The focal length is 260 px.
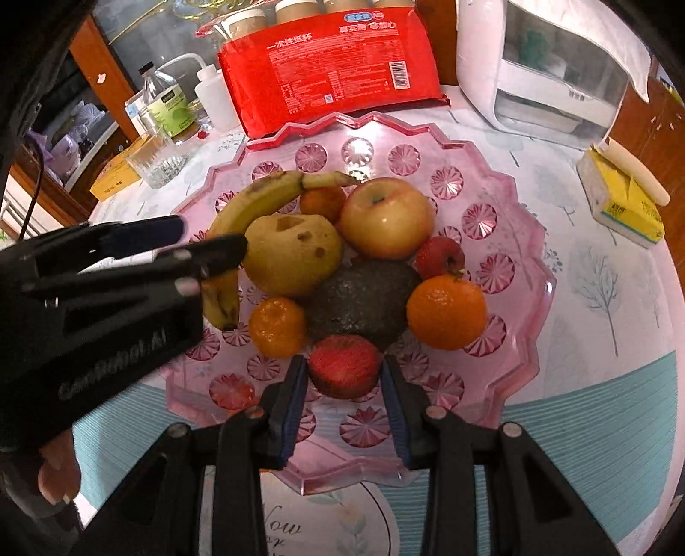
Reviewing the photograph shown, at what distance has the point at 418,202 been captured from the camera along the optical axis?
15.5 centimetres

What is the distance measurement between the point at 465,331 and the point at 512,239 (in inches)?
2.97

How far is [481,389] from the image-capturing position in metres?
0.110

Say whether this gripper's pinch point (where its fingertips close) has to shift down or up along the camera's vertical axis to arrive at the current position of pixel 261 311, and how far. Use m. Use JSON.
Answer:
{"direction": "up", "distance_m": 0.026}

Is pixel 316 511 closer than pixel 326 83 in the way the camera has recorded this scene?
Yes

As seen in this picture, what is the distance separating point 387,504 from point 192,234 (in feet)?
0.840

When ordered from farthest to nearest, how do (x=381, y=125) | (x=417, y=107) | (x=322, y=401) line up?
(x=417, y=107) → (x=381, y=125) → (x=322, y=401)

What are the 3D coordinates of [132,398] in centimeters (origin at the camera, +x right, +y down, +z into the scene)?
(-22.3, 11.1, 19.4)

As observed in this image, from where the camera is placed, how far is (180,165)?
330mm

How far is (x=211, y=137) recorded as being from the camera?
35.9 cm

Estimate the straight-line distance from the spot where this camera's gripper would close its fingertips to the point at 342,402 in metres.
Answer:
0.032

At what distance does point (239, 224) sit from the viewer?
6.95 inches

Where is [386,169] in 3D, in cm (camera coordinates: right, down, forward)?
(3.8, -11.0, 20.9)

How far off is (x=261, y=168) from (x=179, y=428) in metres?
0.217

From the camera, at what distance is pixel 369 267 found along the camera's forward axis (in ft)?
0.510

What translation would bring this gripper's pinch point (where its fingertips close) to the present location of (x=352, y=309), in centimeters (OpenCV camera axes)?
(0.4, -2.8, 1.6)

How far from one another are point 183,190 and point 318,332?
31.4 centimetres

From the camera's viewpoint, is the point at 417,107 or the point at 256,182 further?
the point at 417,107

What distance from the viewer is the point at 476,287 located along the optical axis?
0.126 metres

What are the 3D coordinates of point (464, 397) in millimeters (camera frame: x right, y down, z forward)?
(60, 52, 113)

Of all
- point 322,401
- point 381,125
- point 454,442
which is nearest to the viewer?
point 454,442

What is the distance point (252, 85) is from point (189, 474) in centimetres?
36.2

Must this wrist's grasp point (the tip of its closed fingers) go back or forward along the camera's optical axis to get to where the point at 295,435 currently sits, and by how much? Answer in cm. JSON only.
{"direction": "back", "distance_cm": 4.9}

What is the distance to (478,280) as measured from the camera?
0.516ft

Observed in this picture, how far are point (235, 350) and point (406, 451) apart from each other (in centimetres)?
13.9

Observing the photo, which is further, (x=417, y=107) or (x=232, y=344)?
(x=417, y=107)

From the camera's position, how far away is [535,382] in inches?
6.05
